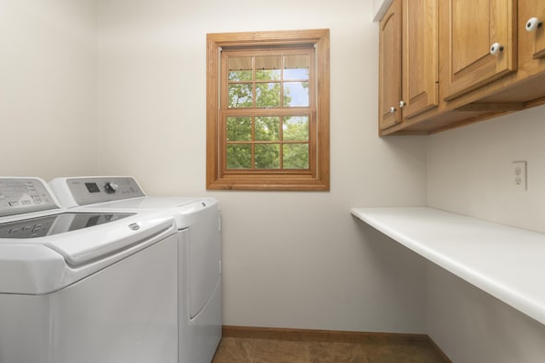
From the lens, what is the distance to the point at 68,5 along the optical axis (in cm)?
178

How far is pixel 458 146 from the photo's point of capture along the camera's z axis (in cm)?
161

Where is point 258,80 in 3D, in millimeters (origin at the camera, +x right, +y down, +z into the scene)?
(-107, -775, 2106)

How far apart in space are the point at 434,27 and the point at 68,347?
1.69 m

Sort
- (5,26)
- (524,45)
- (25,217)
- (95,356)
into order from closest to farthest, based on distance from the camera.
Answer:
(95,356), (524,45), (25,217), (5,26)

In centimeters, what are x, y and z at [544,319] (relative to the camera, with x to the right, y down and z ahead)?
(51, 26, 54)

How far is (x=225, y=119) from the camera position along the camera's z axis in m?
2.09

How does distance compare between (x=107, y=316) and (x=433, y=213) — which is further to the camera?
(x=433, y=213)

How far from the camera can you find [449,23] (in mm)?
1127

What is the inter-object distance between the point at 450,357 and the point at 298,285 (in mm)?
982

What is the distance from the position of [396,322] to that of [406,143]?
1.25m

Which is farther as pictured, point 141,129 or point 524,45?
point 141,129

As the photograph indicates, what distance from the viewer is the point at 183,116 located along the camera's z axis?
2.03m

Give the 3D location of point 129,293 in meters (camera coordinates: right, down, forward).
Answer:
(-0.44, 0.34, 0.83)

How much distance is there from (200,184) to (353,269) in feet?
4.14

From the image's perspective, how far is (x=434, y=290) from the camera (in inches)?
73.1

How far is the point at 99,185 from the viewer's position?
5.40 feet

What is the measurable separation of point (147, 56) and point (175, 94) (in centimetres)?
37

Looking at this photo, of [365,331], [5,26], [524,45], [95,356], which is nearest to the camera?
[95,356]

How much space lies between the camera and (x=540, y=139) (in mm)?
1110

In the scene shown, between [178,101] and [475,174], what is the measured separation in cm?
193

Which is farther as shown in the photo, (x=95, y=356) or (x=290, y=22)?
(x=290, y=22)

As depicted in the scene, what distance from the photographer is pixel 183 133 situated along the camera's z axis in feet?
6.67
